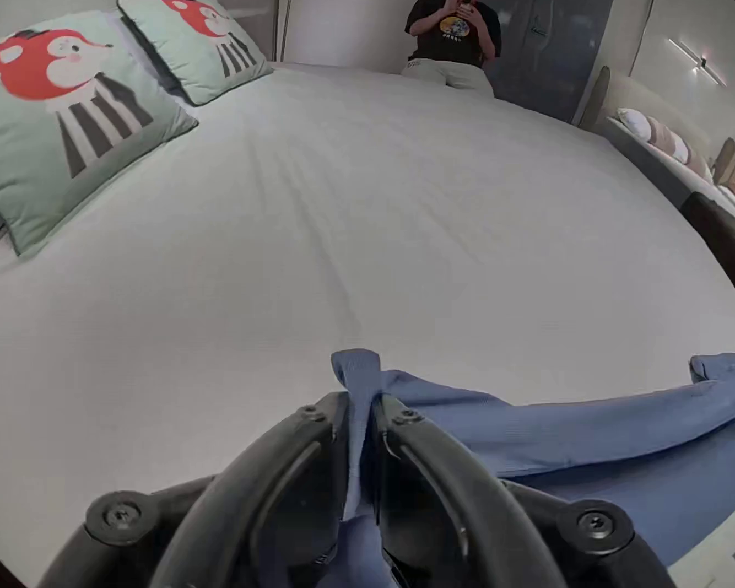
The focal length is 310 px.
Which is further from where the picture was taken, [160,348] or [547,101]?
[547,101]

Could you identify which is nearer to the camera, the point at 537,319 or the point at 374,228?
the point at 537,319

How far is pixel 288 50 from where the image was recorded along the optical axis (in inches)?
79.24

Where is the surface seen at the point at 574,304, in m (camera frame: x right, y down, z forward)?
(0.248, 0.018, 0.325)

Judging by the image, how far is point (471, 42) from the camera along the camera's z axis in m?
1.205

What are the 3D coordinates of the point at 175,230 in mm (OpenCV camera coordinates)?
(-222, -70, 313)

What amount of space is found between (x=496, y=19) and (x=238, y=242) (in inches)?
73.94

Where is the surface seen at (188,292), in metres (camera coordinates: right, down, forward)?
(-0.168, 0.001, 0.265)

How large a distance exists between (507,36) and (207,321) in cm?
298.7

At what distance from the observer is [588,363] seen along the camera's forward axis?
0.273 meters

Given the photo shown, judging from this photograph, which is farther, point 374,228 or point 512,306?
point 374,228

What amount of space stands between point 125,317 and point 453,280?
1.078 ft

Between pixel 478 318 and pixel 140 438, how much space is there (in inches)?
12.17

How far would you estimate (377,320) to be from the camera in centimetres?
27.8

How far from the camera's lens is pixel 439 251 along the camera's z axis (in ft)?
1.146

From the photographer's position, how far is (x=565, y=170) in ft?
1.997

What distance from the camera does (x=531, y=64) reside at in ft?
6.522

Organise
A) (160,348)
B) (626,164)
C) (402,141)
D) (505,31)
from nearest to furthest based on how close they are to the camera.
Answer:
(160,348) → (402,141) → (626,164) → (505,31)

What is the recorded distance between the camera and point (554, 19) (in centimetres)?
161.4

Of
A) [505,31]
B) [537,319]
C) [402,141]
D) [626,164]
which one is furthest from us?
[505,31]

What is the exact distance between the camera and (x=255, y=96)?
0.648 m

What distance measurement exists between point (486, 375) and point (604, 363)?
0.156m

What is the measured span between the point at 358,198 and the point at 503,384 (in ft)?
0.924
